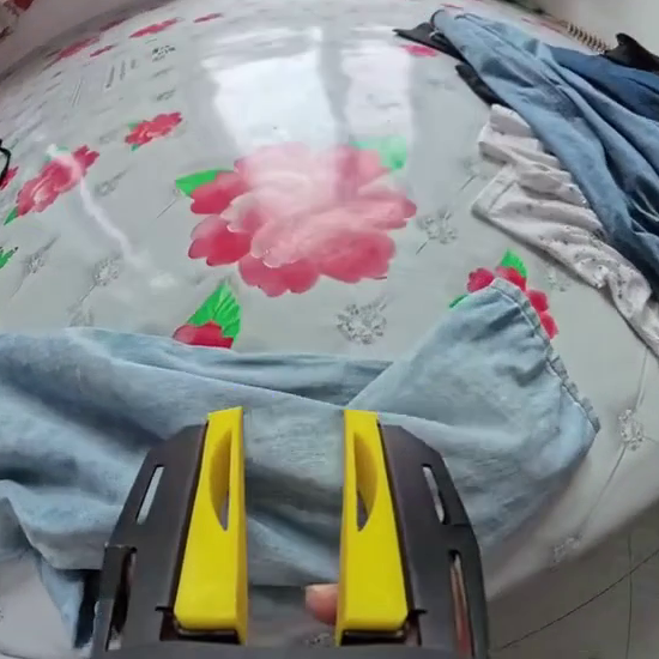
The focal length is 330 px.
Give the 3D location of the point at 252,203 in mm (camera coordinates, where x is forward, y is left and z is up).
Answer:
(321, 71, 126)

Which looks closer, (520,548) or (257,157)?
(520,548)

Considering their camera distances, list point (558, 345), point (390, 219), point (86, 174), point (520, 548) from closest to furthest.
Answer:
1. point (520, 548)
2. point (558, 345)
3. point (390, 219)
4. point (86, 174)

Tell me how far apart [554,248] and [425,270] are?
5.58 inches

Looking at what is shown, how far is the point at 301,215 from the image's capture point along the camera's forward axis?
1.022 ft

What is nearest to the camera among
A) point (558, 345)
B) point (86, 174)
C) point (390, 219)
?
point (558, 345)

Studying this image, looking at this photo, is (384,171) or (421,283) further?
(384,171)

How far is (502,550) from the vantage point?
18.7 cm

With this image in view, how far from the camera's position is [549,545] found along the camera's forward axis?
18.9 cm

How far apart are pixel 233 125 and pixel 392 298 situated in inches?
12.61

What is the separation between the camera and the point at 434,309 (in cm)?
26.7

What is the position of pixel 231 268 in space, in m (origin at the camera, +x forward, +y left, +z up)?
(0.284, 0.082, 0.054)

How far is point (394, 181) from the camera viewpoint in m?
0.34

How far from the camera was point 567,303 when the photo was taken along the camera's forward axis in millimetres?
278

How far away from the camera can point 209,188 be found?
33.6 centimetres

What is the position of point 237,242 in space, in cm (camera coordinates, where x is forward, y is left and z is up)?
(29.8, 8.0, 8.1)

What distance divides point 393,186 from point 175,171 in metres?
0.24

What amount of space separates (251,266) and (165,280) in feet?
0.26

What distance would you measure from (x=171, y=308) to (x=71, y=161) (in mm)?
385

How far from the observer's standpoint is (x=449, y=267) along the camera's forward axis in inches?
11.26

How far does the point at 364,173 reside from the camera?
340mm

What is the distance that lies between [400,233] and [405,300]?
7.0 centimetres

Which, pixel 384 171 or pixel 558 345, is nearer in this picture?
pixel 558 345
